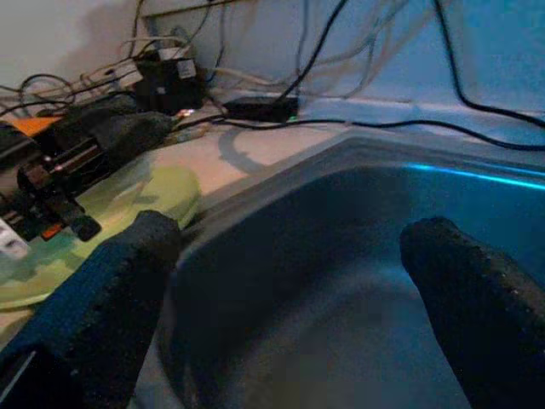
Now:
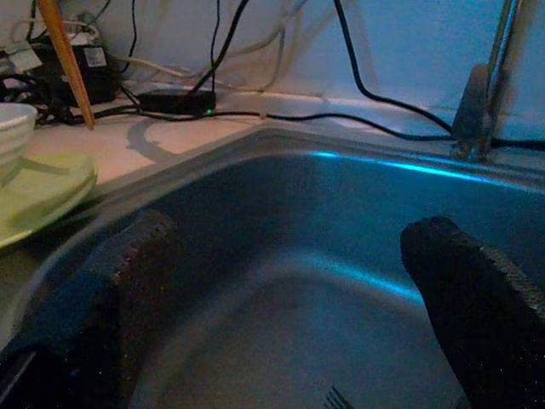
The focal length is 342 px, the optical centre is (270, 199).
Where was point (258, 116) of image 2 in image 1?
[343, 123]
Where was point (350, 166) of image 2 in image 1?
[445, 180]
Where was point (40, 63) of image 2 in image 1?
[141, 77]
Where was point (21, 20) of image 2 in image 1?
[125, 40]
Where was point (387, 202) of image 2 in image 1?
[486, 219]
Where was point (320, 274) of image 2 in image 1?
[407, 288]
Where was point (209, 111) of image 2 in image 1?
[292, 118]
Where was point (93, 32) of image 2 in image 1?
[185, 46]
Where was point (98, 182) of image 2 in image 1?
[202, 197]
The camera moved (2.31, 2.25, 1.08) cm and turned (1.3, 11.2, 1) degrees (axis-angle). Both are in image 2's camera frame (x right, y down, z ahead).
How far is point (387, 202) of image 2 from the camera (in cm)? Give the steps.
Same point in image 1: (486, 219)
Lens distortion: small
Corrected for the turn = (486, 219) rotated by (-1.3, -11.2, -1) degrees = (402, 222)
Disparity in y = 222 - 202 = 20 px
Pixels from centre = 222 - 199 = 23 px
Depth = (focal length * move down - pixels from centre * move ahead) / disparity = (342 * 2.25 - 23 * 1.08) / 20 = (769.5 - 24.84) / 20 = 744.66 / 20 = 37.2 cm
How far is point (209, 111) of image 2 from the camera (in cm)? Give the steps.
Same point in image 1: (292, 118)
Lens distortion: small
Corrected for the turn = (292, 118) rotated by (-1.3, -11.2, -1) degrees = (224, 126)
Disparity in x = 224 - 209 = 15 px
Pixels from centre = 224 - 270 = -46 px
Depth = (focal length * move right - pixels from centre * move ahead) / disparity = (342 * 2.31 - (-46) * 1.08) / 15 = (790.02 - (-49.68)) / 15 = 839.7 / 15 = 56.0 cm
